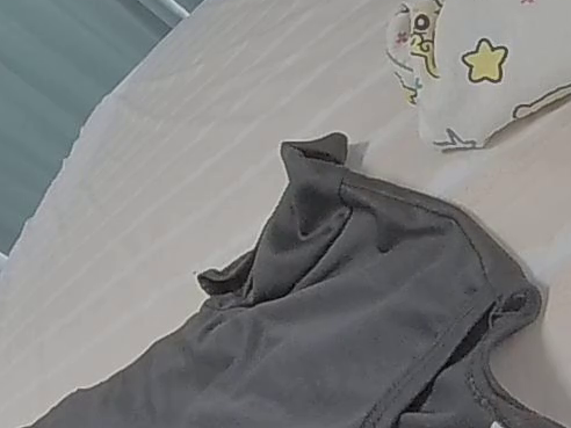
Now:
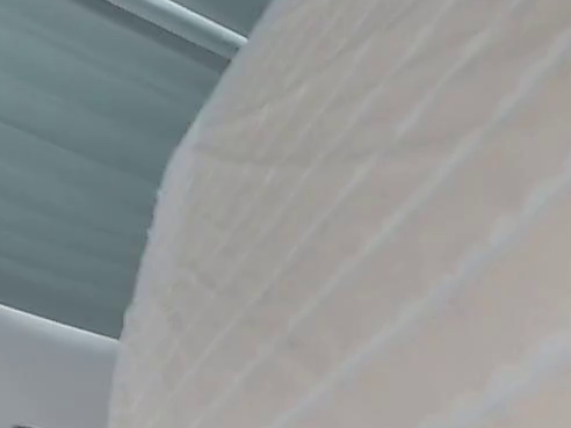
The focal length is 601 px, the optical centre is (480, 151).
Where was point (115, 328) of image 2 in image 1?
[11, 241]
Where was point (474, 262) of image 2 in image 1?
[228, 191]
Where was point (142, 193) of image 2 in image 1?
[69, 129]
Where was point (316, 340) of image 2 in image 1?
[140, 236]
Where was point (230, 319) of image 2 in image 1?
[97, 225]
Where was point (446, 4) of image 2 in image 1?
[290, 30]
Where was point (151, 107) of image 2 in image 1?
[96, 54]
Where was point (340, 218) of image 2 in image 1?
[182, 160]
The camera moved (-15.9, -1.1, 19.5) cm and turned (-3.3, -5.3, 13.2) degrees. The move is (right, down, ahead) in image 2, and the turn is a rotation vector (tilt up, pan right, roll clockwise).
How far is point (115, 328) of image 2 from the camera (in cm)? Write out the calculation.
Match in image 1: (11, 241)
Lens distortion: too large to triangulate
Estimated depth ≈ 220.8 cm
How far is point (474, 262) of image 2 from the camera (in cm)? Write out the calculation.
Match in image 1: (228, 191)
Lens distortion: too large to triangulate
Estimated depth ≈ 32.8 cm
